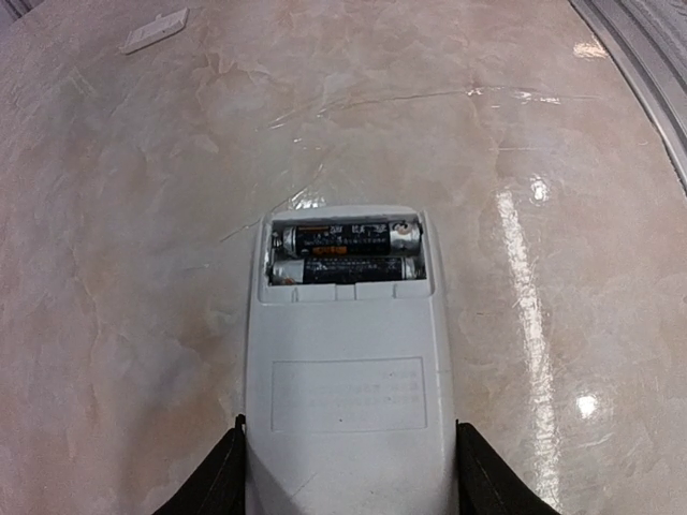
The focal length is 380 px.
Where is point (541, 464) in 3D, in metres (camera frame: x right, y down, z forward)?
(0.059, 0.062, 0.092)

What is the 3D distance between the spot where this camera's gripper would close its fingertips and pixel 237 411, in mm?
40

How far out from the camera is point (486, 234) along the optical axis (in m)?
0.12

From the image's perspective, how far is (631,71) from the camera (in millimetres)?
141

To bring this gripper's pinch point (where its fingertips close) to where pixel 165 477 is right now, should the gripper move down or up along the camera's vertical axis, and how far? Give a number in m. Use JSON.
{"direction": "down", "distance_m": 0.025}

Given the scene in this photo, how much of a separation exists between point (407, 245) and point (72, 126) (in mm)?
221

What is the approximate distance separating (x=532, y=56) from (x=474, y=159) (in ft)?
0.25

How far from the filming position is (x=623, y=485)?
83mm

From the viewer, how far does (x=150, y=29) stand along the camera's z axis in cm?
21.4

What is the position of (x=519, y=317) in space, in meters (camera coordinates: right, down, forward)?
(0.055, 0.019, 0.110)

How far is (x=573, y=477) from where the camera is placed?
0.09 m

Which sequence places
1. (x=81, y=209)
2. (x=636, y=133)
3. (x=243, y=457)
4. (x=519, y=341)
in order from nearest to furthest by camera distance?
(x=243, y=457)
(x=519, y=341)
(x=636, y=133)
(x=81, y=209)

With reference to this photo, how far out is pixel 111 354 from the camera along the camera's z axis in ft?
0.41

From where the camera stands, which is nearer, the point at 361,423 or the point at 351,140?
the point at 361,423

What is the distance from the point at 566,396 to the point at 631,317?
0.123 ft

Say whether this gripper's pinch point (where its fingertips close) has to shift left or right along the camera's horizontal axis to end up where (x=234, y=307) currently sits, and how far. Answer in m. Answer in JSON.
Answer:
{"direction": "left", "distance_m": 0.039}

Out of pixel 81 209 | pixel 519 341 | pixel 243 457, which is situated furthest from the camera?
pixel 81 209

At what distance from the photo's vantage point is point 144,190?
15.3cm

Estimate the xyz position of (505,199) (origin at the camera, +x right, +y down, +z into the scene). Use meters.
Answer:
(0.057, -0.021, 0.126)

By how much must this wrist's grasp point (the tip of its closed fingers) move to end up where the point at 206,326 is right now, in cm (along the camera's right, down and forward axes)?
(-4.9, -2.7, 3.0)

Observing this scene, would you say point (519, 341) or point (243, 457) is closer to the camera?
point (243, 457)

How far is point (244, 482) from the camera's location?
3.21 inches

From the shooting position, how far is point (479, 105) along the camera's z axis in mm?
143

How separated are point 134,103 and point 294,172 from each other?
0.396ft

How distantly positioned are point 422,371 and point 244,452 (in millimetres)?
49

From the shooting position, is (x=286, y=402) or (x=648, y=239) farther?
(x=648, y=239)

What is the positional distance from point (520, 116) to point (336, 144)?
78mm
